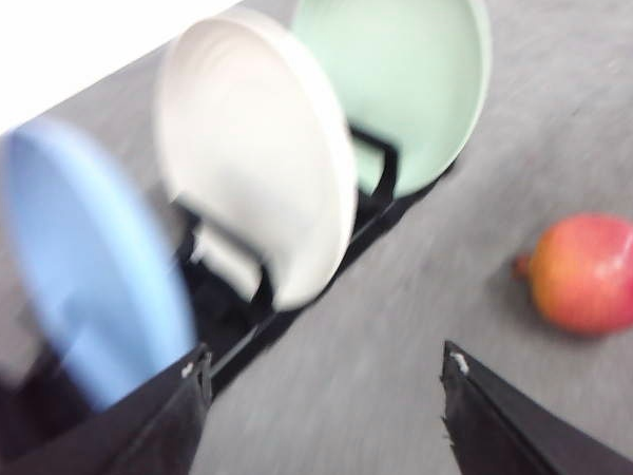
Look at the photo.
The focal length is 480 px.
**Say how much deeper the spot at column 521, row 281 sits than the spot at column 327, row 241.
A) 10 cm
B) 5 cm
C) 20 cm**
B

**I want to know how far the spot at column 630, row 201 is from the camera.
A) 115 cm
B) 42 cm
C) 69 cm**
B

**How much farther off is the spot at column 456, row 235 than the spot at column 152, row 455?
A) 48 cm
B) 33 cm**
B

